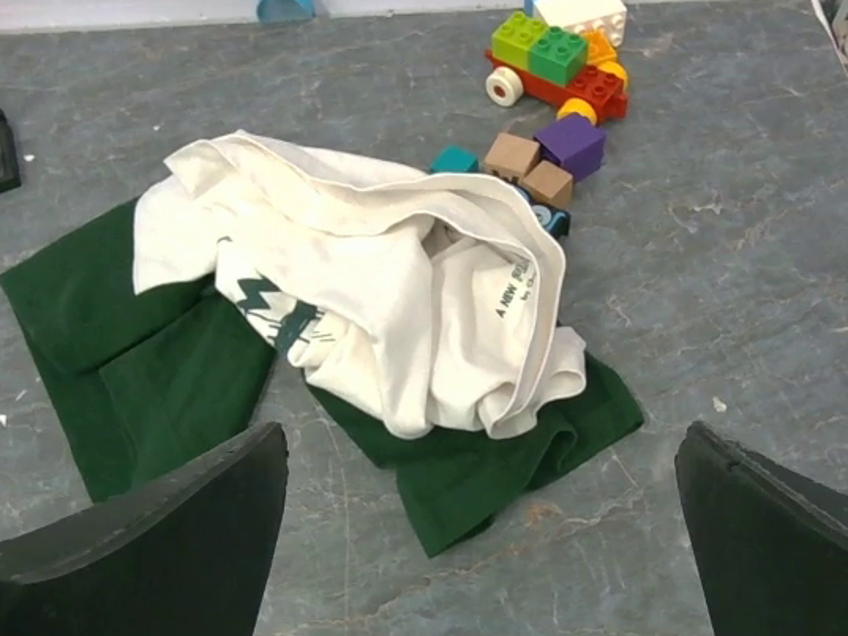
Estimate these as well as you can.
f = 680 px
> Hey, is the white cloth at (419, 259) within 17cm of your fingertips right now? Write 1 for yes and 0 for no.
0
